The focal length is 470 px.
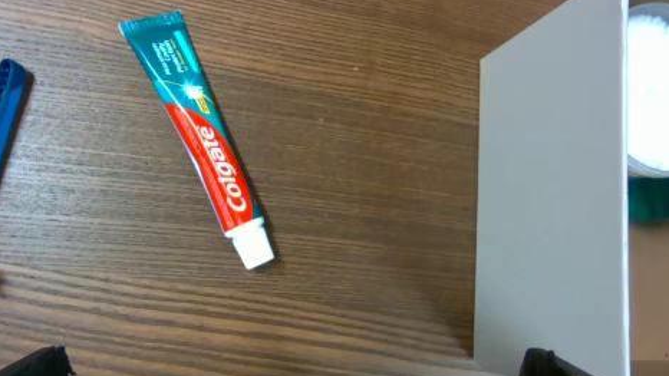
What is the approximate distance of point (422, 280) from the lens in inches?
10.81

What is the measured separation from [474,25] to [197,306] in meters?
0.238

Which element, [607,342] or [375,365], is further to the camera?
[375,365]

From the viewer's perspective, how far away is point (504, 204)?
0.261 meters

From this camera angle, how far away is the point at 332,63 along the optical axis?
0.904 ft

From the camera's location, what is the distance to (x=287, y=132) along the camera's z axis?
26.4cm

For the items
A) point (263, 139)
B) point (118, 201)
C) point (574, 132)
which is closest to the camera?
point (574, 132)

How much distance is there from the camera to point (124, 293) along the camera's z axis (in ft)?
0.762

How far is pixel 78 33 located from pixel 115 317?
152 millimetres

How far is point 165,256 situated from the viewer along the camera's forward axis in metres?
0.240

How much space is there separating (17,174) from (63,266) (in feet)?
0.173

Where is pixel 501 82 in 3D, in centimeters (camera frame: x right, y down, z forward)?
(9.5, -6.0, 27.8)

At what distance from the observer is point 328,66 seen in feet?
0.901

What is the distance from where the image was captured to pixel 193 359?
9.35 inches

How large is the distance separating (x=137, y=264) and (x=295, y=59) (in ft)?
0.472

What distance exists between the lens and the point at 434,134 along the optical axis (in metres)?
0.287

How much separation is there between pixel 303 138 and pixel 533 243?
0.131m

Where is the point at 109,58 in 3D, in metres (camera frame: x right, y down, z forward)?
(-0.121, -0.070, 0.244)

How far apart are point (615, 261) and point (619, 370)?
0.134 ft

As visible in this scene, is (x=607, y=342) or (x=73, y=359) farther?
(x=73, y=359)

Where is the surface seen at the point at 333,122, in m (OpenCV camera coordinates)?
(-0.001, -0.037, 0.272)

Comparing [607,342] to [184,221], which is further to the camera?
[184,221]

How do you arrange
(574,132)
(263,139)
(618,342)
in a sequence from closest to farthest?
(618,342) < (574,132) < (263,139)
